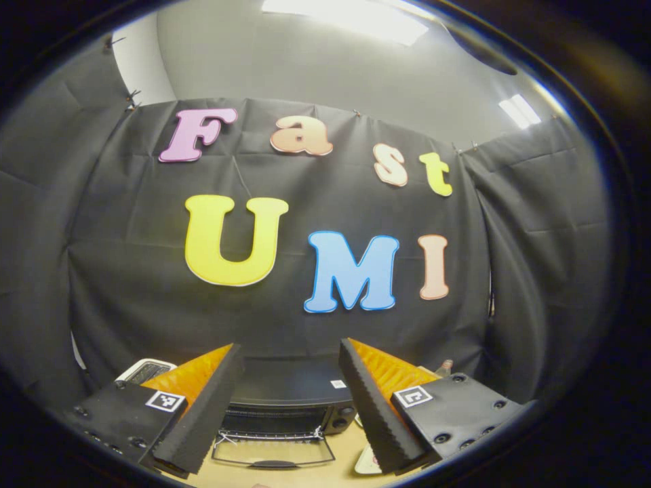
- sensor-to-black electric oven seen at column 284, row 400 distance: 33.3 cm
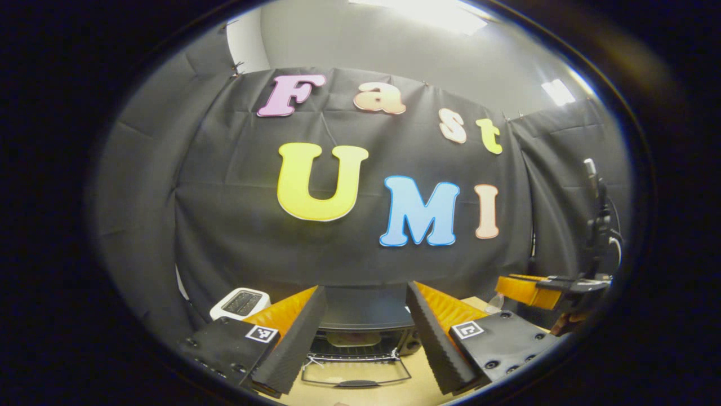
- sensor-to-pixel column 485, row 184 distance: 77.1 cm
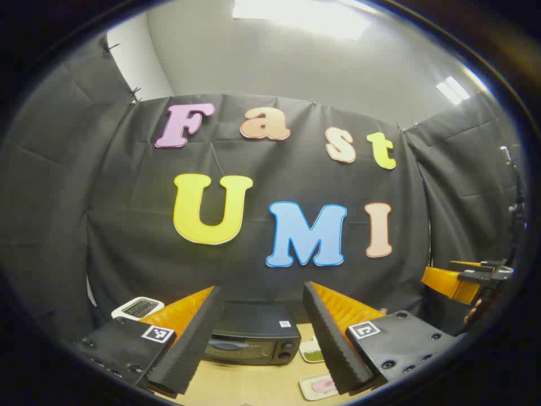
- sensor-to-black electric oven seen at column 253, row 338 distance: 33.5 cm
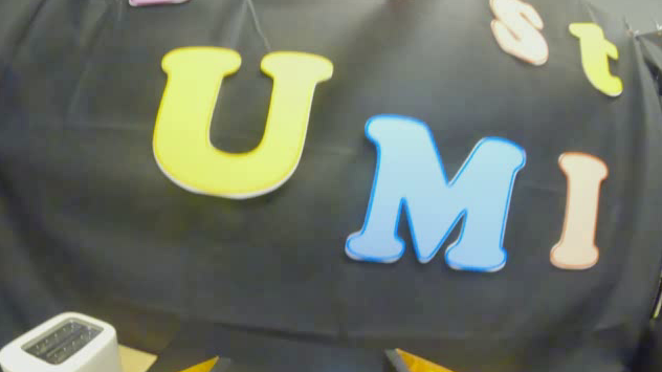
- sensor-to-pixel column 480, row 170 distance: 66.5 cm
